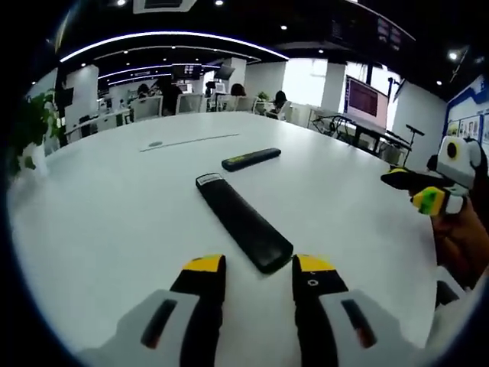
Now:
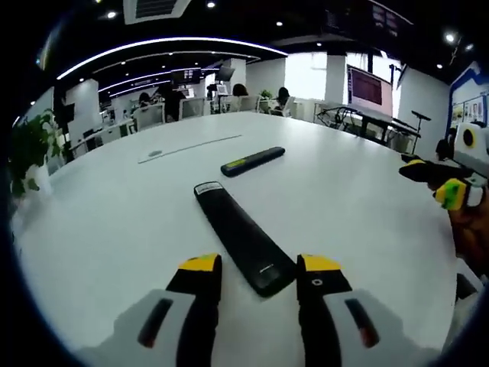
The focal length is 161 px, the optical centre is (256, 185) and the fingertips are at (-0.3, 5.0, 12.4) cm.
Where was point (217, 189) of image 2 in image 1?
[219, 180]
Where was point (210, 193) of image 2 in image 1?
[212, 184]
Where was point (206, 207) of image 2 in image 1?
[209, 197]
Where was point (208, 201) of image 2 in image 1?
[210, 191]
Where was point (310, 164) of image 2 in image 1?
[304, 167]
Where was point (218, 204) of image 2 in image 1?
[220, 193]
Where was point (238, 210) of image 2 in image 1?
[239, 200]
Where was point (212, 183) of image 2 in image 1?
[215, 174]
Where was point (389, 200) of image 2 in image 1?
[377, 208]
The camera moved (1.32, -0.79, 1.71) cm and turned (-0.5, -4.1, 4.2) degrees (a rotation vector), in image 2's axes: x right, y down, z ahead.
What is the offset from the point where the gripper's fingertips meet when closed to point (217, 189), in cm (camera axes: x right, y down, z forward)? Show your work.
Match in image 1: (219, 180)
Lens distortion: small
Without the rotation = (219, 180) rotated by (0.5, 4.1, -4.2) degrees = (231, 181)
Shift in x = 231 - 217 = 14 px
Pixels from centre = 231 - 256 = -25 px
Depth = (focal length * move right - pixels from centre * move ahead) / shift = (161 * 1.32 - (-25) * 1.71) / 14 = (212.52 - (-42.75)) / 14 = 255.27 / 14 = 18.2 cm
Right of the camera = (x - centre x) * depth / focal length = (217 - 256) * 18.2 / 161 = -4.4 cm
Down from the camera = (y - centre y) * depth / focal length = (189 - 185) * 18.2 / 161 = 0.5 cm
From the fingertips = (right, down, depth) - fingertips = (-4.4, 0.5, 18.2) - (-0.3, 5.0, 12.4) = (-4.1, -4.5, 5.8) cm
Between the fingers? no
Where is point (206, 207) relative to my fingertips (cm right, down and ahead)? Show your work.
Match in image 1: (209, 197)
Lens distortion: small
Without the rotation = (209, 197) rotated by (0.5, 4.1, -4.2) degrees = (222, 198)
Shift in x = 222 - 206 = 16 px
Pixels from centre = 222 - 256 = -34 px
Depth = (focal length * move right - pixels from centre * move ahead) / shift = (161 * 1.32 - (-34) * 1.71) / 16 = (212.52 - (-58.14)) / 16 = 270.66 / 16 = 16.9 cm
Right of the camera: about -5.4 cm
Down from the camera: about 2.4 cm
From the fingertips = (right, down, depth) - fingertips = (-5.4, 2.4, 16.9) - (-0.3, 5.0, 12.4) = (-5.1, -2.6, 4.5) cm
Between the fingers? no
